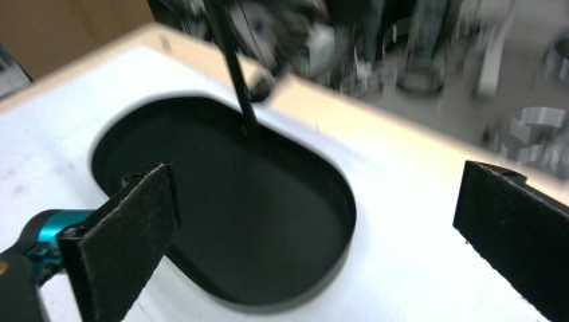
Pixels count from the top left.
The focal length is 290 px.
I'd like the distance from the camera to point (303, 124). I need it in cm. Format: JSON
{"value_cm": 35.4}

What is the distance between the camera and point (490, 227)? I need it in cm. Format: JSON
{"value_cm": 8.2}

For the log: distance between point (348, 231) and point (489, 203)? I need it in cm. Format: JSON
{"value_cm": 17.0}

